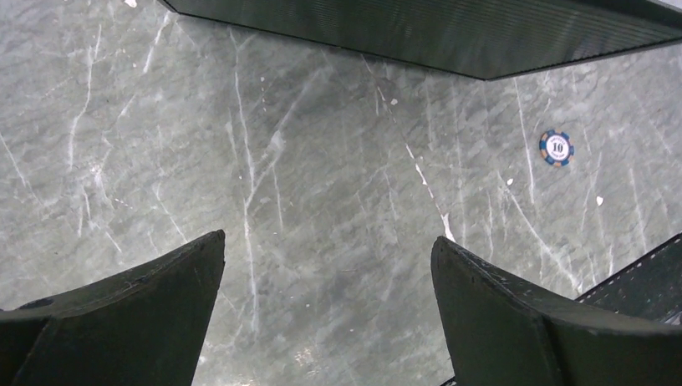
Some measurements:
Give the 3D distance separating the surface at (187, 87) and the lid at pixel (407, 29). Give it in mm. 199 millimeters
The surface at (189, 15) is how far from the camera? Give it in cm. 32.8 centimeters
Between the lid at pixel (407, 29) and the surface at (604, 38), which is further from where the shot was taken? The lid at pixel (407, 29)
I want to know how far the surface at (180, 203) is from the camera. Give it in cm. 30.6 centimeters
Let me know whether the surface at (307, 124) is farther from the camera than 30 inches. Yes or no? No
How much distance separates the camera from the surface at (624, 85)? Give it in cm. 41.2 centimeters
